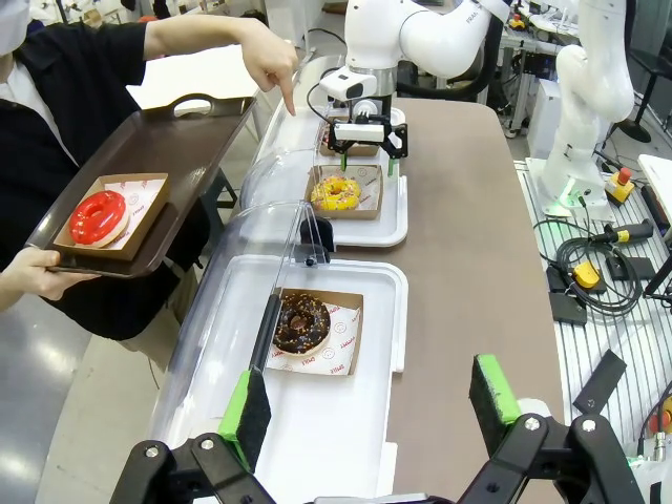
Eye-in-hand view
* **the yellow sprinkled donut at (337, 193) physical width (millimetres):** 91
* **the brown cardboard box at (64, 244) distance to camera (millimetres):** 389
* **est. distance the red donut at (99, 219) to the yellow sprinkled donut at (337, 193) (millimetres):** 430
